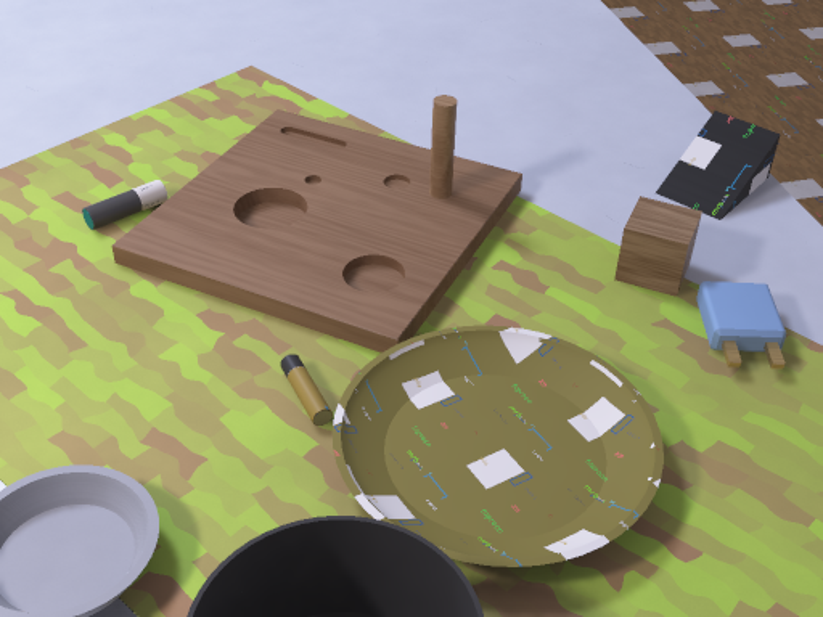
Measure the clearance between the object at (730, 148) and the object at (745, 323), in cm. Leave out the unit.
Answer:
8.2
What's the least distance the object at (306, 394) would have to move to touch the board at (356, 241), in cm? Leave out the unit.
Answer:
2.8
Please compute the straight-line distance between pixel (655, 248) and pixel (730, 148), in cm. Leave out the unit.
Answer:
14.2
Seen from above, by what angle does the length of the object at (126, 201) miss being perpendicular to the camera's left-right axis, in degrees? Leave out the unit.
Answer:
48
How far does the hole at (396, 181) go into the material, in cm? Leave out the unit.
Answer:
0.4
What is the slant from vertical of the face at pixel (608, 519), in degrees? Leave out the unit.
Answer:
57
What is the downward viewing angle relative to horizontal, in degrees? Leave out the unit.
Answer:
39
